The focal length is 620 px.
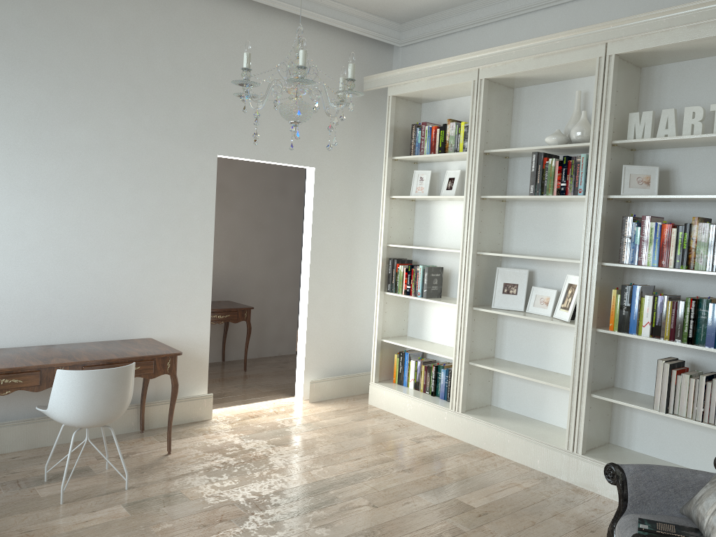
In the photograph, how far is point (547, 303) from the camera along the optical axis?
14.1 feet

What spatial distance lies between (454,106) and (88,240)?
3.01 meters

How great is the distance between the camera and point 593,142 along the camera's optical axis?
378 centimetres

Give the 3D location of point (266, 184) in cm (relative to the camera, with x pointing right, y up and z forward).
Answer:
(-100, 92, 682)

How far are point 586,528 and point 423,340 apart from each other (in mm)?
2329

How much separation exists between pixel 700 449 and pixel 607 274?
1152mm

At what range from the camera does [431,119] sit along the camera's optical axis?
5335mm

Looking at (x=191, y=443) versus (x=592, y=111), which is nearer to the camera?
(x=592, y=111)

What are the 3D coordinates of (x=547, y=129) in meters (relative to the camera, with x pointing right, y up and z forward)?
(1.36, 1.00, 4.46)

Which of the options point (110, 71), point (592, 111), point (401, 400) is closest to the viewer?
point (592, 111)

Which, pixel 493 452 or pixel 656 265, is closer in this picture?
pixel 656 265

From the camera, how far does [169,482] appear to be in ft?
11.6

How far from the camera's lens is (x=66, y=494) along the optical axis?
10.9 ft

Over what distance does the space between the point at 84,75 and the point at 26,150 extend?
62 cm

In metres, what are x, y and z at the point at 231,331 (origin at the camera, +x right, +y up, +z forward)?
(-1.37, -0.68, 6.69)

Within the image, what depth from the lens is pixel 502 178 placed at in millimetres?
4679

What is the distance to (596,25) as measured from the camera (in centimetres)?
370

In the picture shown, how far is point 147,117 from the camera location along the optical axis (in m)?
4.30

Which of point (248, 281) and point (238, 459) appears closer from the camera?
point (238, 459)

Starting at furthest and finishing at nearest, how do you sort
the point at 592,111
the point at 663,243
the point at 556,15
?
the point at 556,15
the point at 592,111
the point at 663,243

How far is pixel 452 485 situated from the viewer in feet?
12.3

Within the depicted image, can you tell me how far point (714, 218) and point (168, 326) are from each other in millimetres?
3653

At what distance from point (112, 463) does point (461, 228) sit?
10.1 feet
